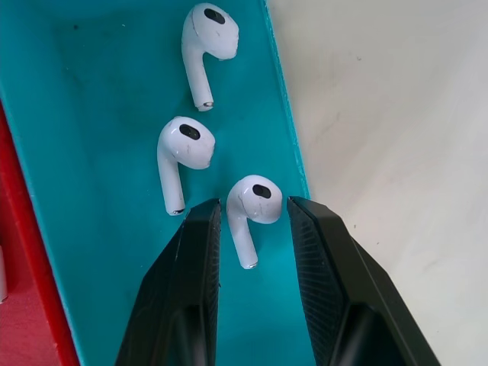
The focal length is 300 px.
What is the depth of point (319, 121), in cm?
12.1
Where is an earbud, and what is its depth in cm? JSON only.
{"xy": [256, 202], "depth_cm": 10.3}
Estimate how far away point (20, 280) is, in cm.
10.1
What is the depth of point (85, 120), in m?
0.12
